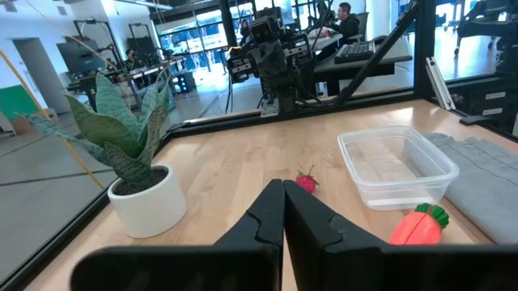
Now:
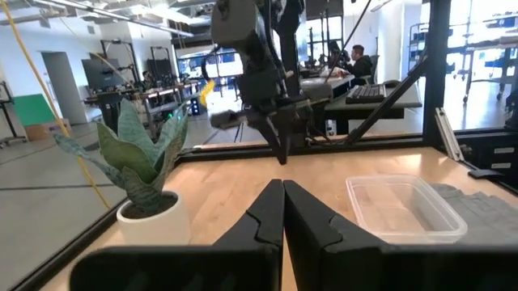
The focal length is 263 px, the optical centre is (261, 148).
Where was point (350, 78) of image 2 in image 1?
[338, 37]
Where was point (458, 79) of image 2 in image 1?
[449, 31]
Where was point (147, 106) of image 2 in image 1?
[134, 87]
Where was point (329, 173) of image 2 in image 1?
[321, 134]
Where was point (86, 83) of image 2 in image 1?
[66, 69]
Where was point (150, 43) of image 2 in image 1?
[127, 20]
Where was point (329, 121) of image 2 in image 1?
[320, 83]
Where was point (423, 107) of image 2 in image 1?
[413, 59]
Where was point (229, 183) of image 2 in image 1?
[221, 154]
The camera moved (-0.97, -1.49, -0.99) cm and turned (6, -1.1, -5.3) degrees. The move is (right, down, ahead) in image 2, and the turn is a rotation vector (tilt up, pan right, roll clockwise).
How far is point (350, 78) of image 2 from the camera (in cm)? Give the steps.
Same point in image 1: (338, 37)
Lens distortion: small
Without the rotation = (338, 37) rotated by (-6, 1.1, 5.3) degrees = (349, 75)
Disparity in y = 75 - 78 = -3 px, too small to triangulate
Depth ~ 136.2 cm
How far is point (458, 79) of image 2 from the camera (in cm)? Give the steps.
Same point in image 1: (449, 31)
Lens distortion: small
Without the rotation = (449, 31) rotated by (-6, 1.1, 5.3) degrees = (458, 79)
Disparity in x = 458 - 458 = 0 px, too small to triangulate
Depth ~ 379.1 cm
